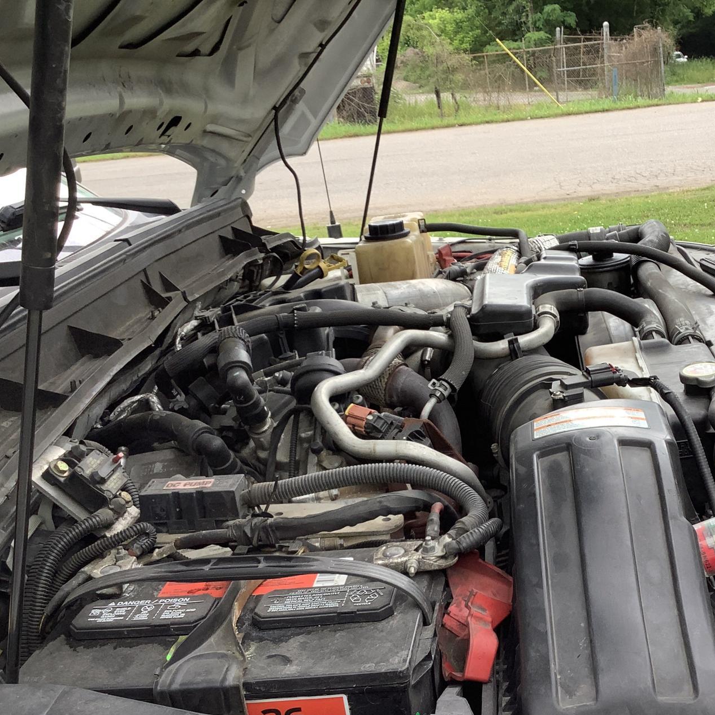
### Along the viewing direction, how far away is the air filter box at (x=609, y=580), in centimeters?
It's roughly 80.3 cm from the lens.

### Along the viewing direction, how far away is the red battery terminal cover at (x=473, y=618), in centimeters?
It's roughly 84.9 cm from the lens.

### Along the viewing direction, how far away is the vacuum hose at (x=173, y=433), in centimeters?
It's roughly 101.1 cm from the lens.

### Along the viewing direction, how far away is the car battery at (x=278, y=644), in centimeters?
It's roughly 78.7 cm from the lens.

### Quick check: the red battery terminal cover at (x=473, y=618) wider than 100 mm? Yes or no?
No.

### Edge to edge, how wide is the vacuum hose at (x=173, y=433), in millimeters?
Looks like 29 mm.

